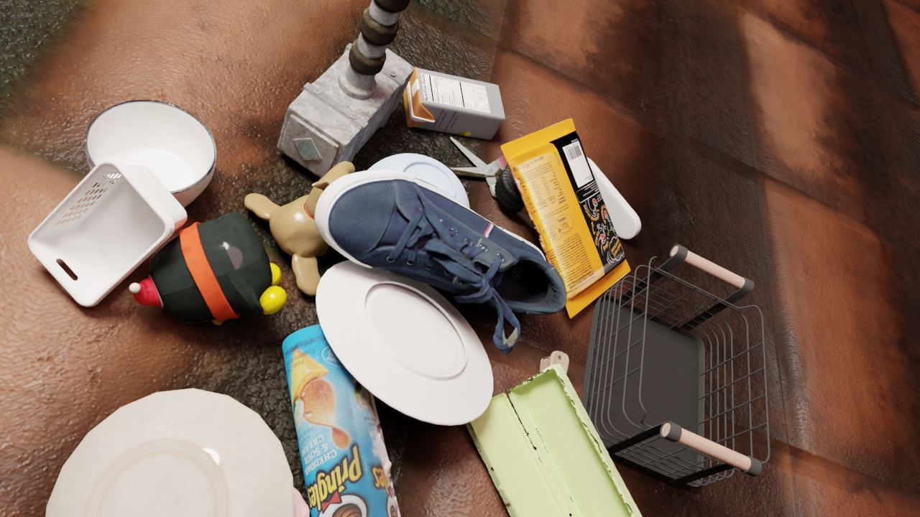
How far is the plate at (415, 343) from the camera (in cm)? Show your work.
Edges: (329, 267), (479, 416)
Physical size ≈ 21.0 cm
Size in pixels = sqrt((479 - 329)^2 + (416 - 267)^2) = 211 px
Focal length ≈ 660 px
Distance from the camera = focal length * physical size / size in pixels = 660 * 21.0 / 211 = 65.7 cm
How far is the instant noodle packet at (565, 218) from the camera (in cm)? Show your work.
Edges: (535, 131), (601, 295)
Physical size ≈ 22.1 cm
Size in pixels = sqrt((601 - 535)^2 + (295 - 131)^2) = 177 px
Distance from the camera = focal length * physical size / size in pixels = 660 * 22.1 / 177 = 82.4 cm
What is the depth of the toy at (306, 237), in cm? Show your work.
Edges: (348, 161), (309, 296)
Physical size ≈ 14.5 cm
Size in pixels = sqrt((348 - 309)^2 + (296 - 161)^2) = 141 px
Distance from the camera = focal length * physical size / size in pixels = 660 * 14.5 / 141 = 67.9 cm
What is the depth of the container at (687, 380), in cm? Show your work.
Edges: (676, 244), (674, 485)
Physical size ≈ 27.4 cm
Size in pixels = sqrt((676 - 674)^2 + (485 - 244)^2) = 241 px
Distance from the camera = focal length * physical size / size in pixels = 660 * 27.4 / 241 = 75.0 cm
